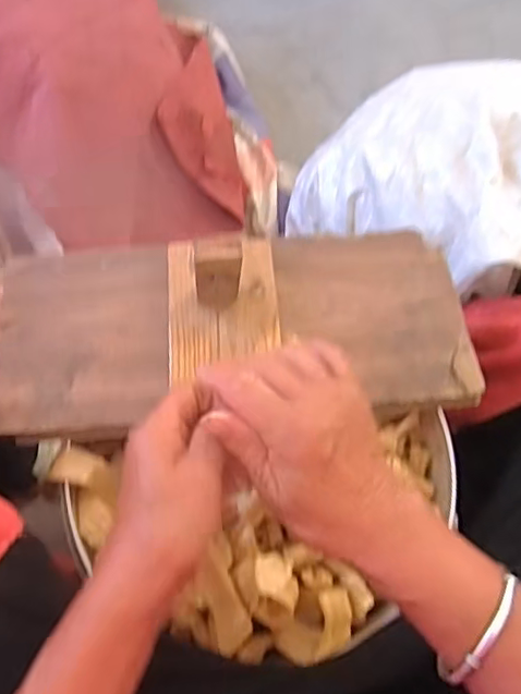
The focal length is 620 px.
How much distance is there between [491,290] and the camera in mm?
702

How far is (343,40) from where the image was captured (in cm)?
105.5

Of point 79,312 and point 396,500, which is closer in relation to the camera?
point 396,500

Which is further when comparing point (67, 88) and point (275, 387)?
point (67, 88)

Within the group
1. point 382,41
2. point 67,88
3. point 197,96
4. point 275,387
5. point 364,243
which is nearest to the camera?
point 275,387

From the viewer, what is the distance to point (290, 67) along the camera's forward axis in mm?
1043

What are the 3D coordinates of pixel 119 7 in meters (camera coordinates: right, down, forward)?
(-0.198, -0.478, 0.799)

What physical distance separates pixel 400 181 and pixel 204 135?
1.010ft

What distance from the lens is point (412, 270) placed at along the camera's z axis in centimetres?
54.6

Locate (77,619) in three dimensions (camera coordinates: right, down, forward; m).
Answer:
(-0.092, 0.133, 0.321)

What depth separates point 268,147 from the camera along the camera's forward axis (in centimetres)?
95.7

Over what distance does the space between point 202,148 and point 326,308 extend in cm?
43.3

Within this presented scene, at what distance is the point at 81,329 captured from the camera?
0.508 m

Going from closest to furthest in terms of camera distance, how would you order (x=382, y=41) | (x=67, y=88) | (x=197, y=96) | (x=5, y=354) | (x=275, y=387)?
(x=275, y=387), (x=5, y=354), (x=67, y=88), (x=197, y=96), (x=382, y=41)

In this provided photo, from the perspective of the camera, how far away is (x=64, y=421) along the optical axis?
1.586 ft

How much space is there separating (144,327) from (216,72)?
59.4 centimetres

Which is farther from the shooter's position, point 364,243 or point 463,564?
point 364,243

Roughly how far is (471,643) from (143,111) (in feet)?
2.239

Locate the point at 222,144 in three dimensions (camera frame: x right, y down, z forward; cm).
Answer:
(-5.8, -30.8, 89.4)

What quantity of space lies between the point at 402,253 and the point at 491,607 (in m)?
0.296

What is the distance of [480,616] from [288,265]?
0.294 m

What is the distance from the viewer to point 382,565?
1.160ft

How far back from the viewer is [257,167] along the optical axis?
937 millimetres
